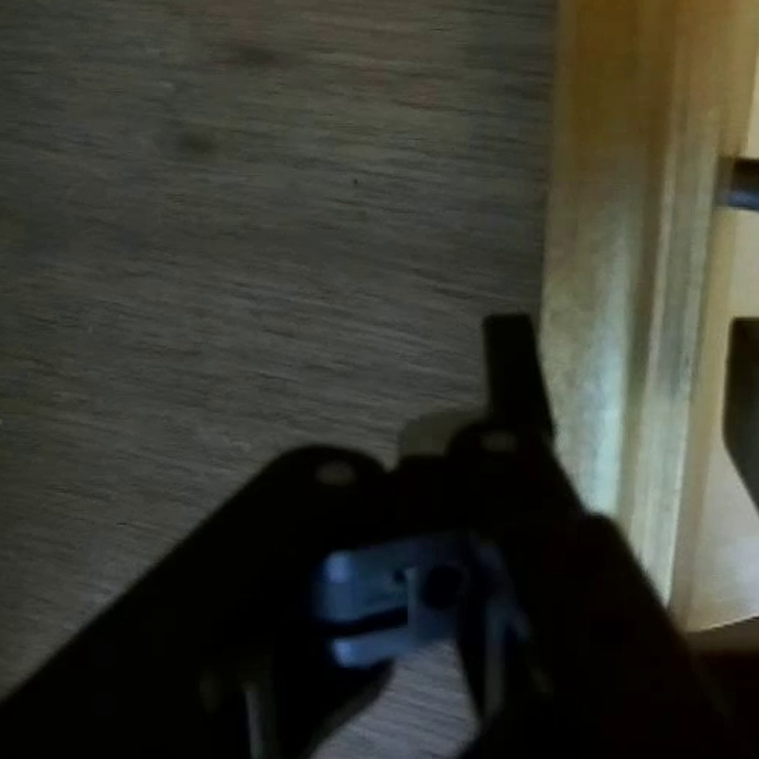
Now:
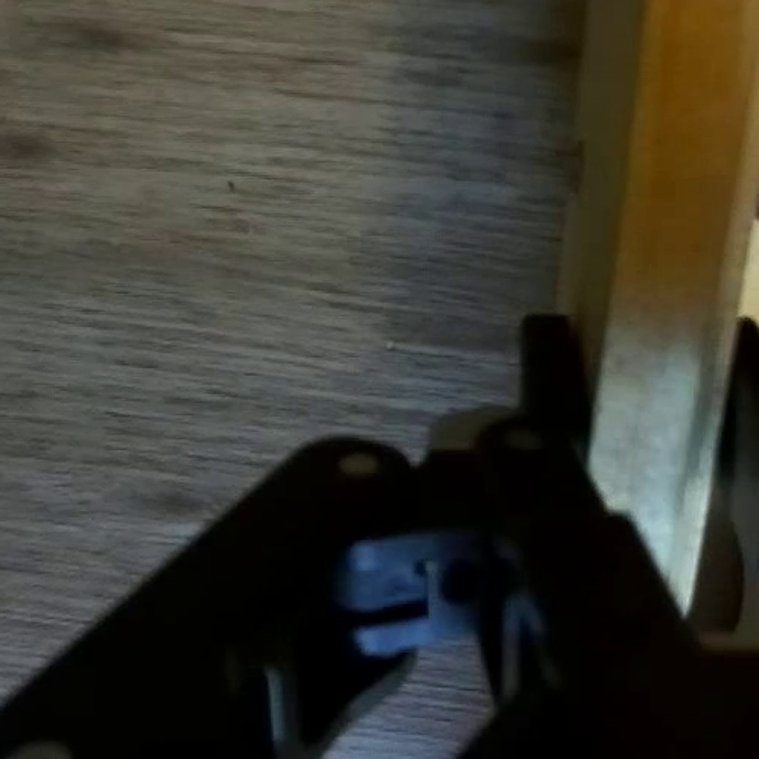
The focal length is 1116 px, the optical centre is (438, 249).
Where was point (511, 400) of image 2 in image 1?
moved
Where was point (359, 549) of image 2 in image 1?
on the gripper
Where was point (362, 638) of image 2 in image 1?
on the gripper
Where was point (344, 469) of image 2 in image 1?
on the gripper
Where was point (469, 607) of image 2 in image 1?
on the gripper
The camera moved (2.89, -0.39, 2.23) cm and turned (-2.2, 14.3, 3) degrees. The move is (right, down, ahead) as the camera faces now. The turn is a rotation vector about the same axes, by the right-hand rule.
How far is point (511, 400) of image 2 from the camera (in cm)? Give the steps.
In image 1: it moved, so can't triangulate
Depth ≈ 22.2 cm
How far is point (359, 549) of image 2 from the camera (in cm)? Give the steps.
In image 1: it moves with the camera, so can't triangulate
Depth ≈ 10.9 cm
